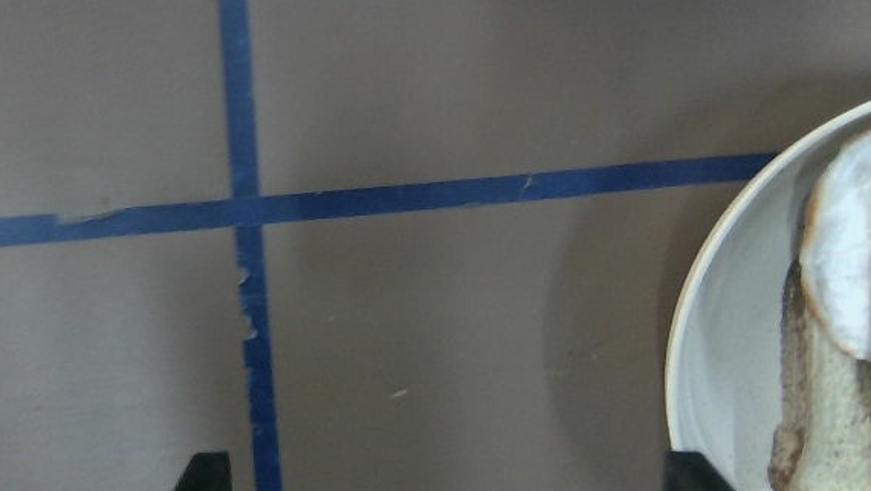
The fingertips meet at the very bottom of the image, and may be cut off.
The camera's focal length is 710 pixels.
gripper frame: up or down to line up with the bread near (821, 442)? down
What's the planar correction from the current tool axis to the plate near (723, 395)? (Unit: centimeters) 11.7 cm right, 2.5 cm down
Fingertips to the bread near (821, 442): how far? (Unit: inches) 7.4 in
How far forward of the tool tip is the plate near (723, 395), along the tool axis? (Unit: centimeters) 11.2 cm
